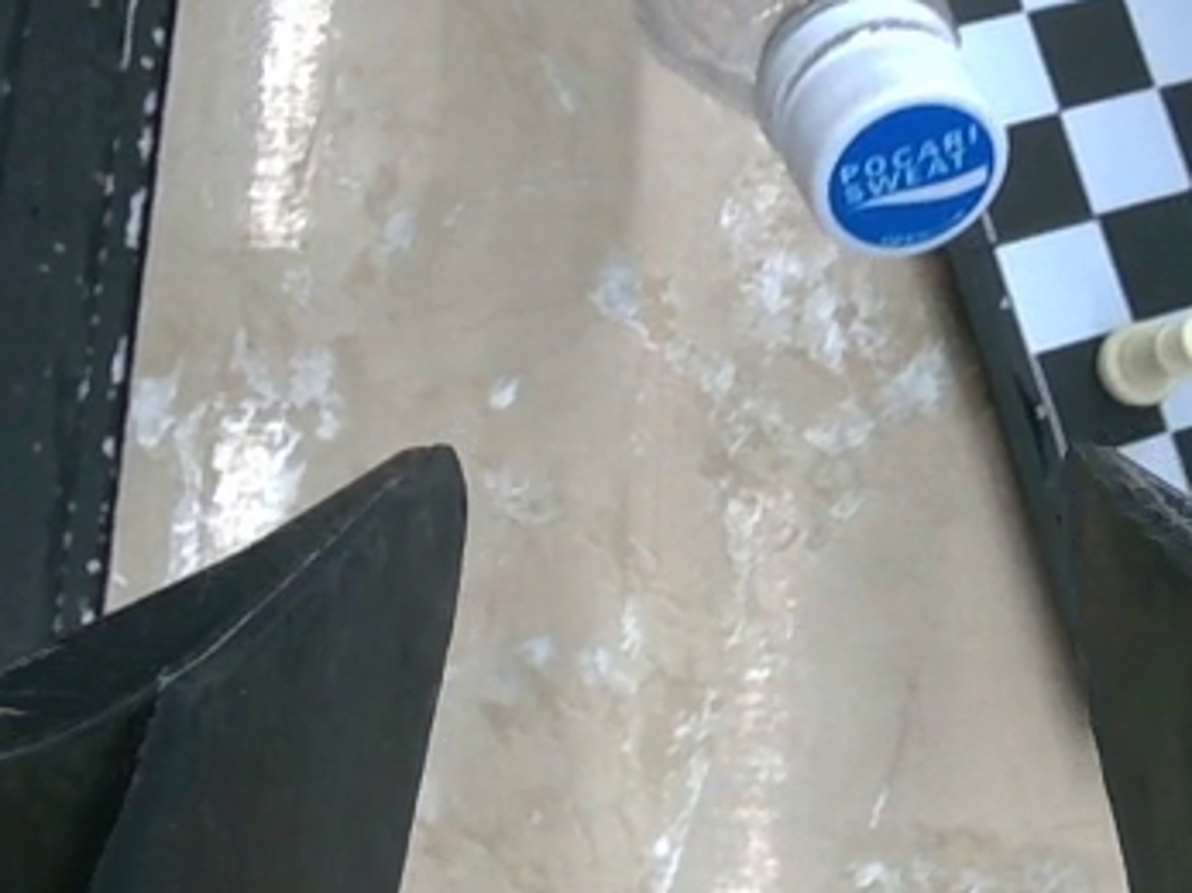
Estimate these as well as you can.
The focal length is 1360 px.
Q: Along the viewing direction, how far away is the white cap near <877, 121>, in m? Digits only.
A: 0.179
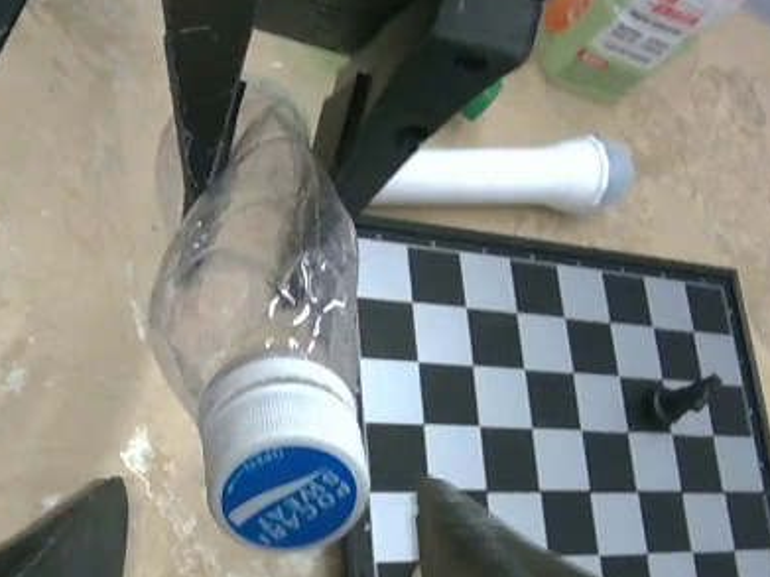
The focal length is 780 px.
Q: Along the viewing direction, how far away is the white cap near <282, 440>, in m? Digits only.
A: 0.131
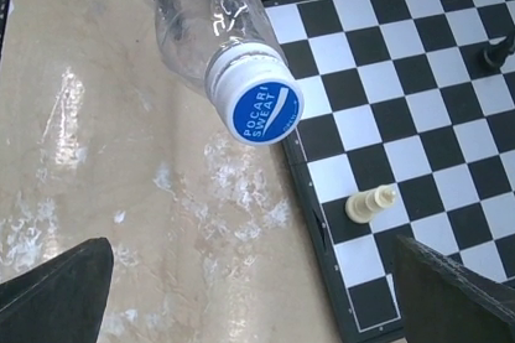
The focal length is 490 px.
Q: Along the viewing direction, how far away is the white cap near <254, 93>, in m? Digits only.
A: 0.165
